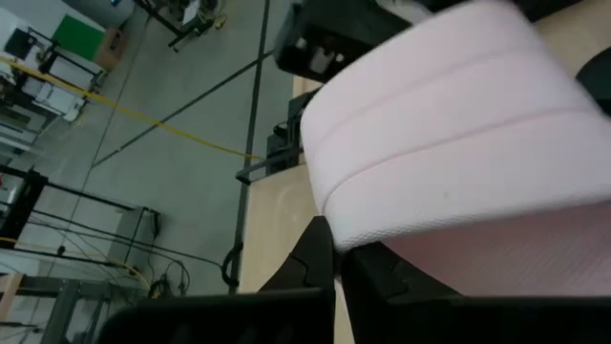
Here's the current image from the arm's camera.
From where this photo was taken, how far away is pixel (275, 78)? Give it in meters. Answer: 2.504 meters
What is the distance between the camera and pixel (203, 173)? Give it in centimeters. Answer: 258.6 centimeters
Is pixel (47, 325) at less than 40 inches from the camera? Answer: nope
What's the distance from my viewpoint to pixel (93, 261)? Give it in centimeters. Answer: 252.1 centimeters
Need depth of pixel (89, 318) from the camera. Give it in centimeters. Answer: 226.8 centimeters
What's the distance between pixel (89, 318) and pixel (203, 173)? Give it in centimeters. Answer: 135.2 centimeters
